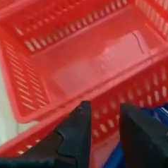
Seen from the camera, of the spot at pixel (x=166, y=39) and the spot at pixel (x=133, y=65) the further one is the spot at pixel (x=166, y=39).
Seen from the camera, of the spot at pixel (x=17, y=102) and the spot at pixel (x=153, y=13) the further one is the spot at pixel (x=153, y=13).
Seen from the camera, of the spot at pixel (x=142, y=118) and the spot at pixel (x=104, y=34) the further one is the spot at pixel (x=104, y=34).
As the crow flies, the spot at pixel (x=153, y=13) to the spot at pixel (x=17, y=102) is 147 mm.
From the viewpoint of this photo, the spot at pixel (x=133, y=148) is 87 mm away.
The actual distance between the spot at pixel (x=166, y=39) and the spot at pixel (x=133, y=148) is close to 151 mm.
